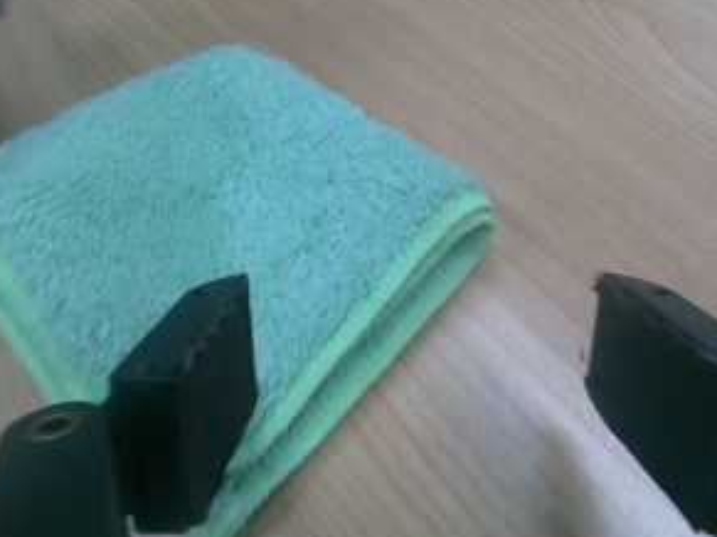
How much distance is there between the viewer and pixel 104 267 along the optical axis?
0.505 ft

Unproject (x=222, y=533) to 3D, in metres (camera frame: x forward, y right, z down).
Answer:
(0.126, -0.032, 0.063)

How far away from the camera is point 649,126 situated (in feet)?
0.570

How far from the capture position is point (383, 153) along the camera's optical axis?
0.520ft

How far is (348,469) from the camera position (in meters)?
0.136

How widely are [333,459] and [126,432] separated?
0.257 ft

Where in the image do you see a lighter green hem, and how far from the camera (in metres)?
(375,328), 0.140 metres

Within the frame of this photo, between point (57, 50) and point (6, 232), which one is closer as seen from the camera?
point (6, 232)

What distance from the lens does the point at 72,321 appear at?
143mm

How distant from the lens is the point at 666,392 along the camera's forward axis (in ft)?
0.251

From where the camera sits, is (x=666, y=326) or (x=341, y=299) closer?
(x=666, y=326)

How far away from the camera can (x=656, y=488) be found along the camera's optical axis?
0.393ft

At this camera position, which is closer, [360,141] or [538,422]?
[538,422]

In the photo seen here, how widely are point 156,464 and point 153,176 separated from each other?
12.2 centimetres

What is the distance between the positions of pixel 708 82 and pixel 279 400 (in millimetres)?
175

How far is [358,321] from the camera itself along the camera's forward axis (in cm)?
13.6

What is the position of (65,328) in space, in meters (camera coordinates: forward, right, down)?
(0.142, -0.077, 0.016)

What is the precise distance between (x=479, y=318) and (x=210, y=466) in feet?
0.306
